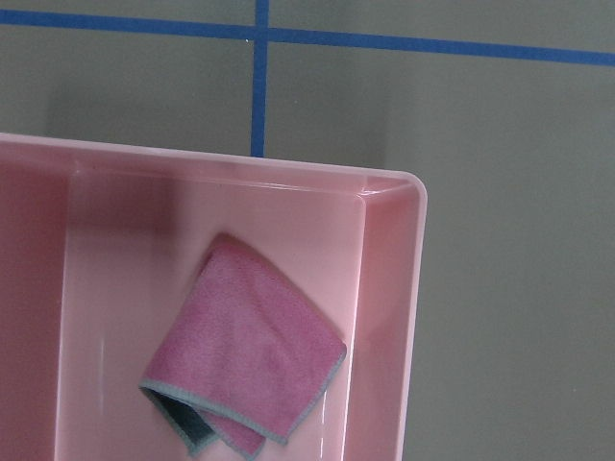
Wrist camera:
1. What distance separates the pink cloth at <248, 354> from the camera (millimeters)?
324 millimeters
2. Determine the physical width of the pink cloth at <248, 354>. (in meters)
0.123 meters
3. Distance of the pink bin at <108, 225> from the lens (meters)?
0.329 meters
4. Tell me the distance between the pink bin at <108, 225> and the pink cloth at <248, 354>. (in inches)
5.6 inches
